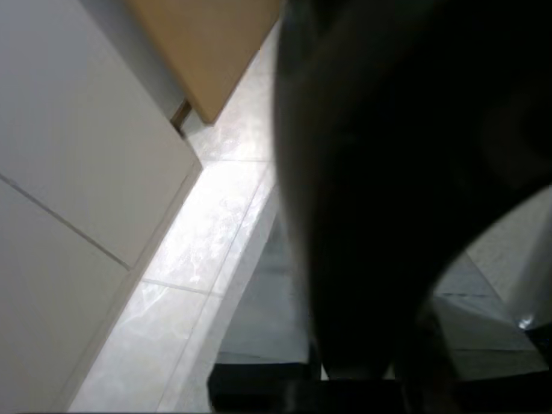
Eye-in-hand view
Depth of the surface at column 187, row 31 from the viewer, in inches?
70 inches
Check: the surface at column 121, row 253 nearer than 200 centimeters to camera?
yes
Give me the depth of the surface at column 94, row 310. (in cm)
138 centimeters
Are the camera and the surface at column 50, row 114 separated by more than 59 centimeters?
yes
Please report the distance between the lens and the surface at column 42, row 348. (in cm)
124 centimeters
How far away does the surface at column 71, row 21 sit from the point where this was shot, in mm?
1238 millimeters
